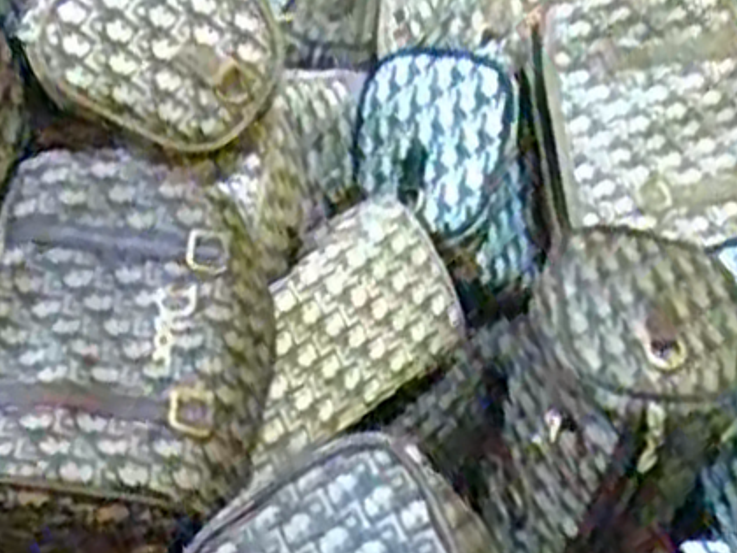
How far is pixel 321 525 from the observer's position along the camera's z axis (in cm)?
60.8

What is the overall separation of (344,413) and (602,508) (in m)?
0.172

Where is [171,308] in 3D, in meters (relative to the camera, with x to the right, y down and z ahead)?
(-0.109, 0.018, 0.718)

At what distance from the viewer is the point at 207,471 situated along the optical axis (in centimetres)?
65.8

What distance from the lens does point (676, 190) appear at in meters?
0.968

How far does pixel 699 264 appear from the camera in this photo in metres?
0.870

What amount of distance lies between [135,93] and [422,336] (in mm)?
244

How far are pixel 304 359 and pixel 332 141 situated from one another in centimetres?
32.7

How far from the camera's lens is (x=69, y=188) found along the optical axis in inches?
29.26

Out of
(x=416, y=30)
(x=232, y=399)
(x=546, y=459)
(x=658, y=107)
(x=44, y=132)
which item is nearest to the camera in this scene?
(x=232, y=399)

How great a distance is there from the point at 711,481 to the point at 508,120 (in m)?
0.280

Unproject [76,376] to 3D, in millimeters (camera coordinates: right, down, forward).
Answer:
(-150, 51, 664)

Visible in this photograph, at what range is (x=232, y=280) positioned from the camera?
0.730 metres

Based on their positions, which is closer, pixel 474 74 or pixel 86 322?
pixel 86 322

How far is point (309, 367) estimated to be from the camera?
0.794m

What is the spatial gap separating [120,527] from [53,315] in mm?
122

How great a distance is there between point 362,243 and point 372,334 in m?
0.062

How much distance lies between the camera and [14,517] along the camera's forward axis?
636 millimetres

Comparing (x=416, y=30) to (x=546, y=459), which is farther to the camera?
(x=416, y=30)

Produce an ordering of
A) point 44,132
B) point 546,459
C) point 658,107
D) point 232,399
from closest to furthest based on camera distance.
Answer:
point 232,399 → point 44,132 → point 546,459 → point 658,107

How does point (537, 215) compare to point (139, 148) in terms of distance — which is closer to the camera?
point (139, 148)

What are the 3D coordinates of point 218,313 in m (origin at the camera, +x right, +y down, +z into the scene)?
(-0.083, 0.020, 0.717)

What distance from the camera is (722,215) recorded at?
0.981 metres
